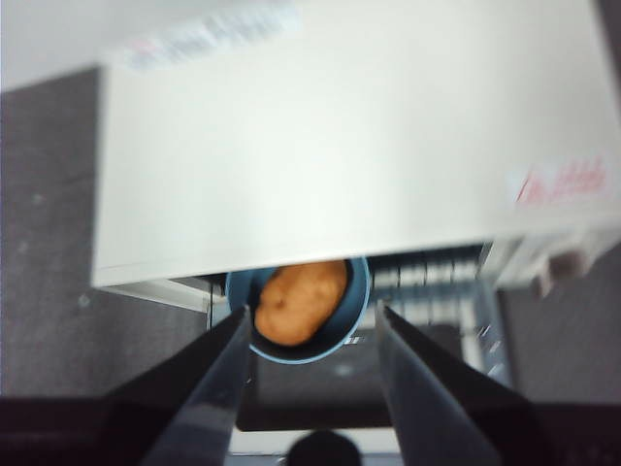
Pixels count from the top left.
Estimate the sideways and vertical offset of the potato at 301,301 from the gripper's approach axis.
Left 0.5 inches, down 4.1 inches.
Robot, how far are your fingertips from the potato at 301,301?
8.3 inches.
